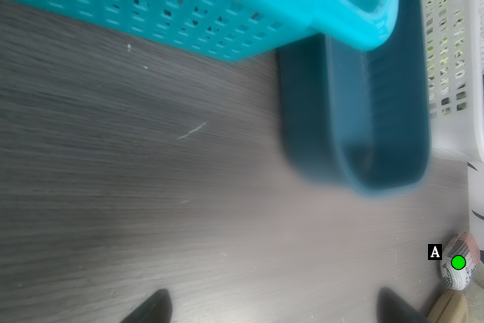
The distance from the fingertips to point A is 45cm.
